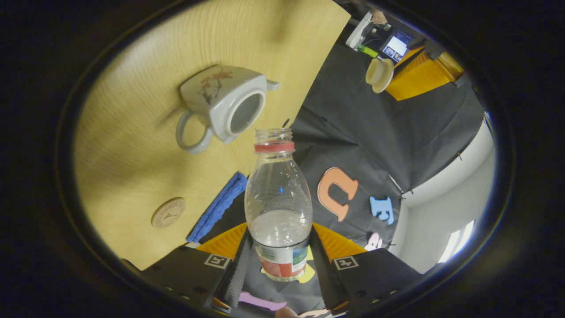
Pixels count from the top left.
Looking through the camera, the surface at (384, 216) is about 92.1 centimetres away.
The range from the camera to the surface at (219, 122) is 10.0 centimetres.
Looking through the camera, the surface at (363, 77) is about 64.1 centimetres away.
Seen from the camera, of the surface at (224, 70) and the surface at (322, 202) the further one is the surface at (322, 202).
